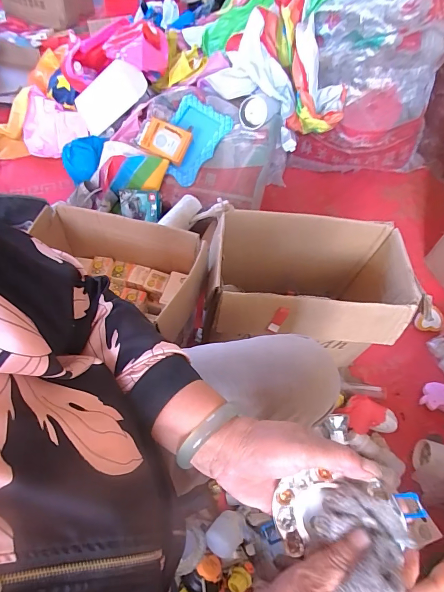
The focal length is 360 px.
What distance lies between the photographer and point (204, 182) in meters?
1.085

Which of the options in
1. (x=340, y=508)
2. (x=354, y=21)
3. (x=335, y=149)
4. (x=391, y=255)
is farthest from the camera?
(x=335, y=149)

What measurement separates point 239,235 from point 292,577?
2.178 ft

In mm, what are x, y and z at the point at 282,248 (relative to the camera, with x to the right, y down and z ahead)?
(126, -100, 857)

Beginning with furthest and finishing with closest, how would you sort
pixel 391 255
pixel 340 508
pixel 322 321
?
pixel 391 255 → pixel 322 321 → pixel 340 508

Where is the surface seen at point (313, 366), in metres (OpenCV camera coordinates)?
(0.104, 0.087, 0.432)

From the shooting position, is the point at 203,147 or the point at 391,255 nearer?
the point at 391,255

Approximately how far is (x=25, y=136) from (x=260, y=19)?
0.982m

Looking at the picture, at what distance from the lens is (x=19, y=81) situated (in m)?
1.694

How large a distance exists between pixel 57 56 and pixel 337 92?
4.413 feet

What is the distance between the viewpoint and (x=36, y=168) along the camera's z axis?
139.5 cm

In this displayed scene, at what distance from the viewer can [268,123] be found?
109.7 cm

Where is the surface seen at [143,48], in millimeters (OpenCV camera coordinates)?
(-252, -733, 1149)

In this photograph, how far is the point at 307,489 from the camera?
0.916 feet

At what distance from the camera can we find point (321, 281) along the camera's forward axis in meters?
0.934

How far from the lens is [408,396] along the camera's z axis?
924mm

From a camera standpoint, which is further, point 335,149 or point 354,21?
point 335,149

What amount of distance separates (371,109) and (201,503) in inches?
45.21

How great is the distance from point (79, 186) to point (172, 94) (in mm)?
400

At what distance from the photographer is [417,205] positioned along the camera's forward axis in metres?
1.367

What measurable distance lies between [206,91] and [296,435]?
1.150 metres

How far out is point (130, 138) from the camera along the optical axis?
114.5 cm

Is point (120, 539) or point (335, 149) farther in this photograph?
point (335, 149)
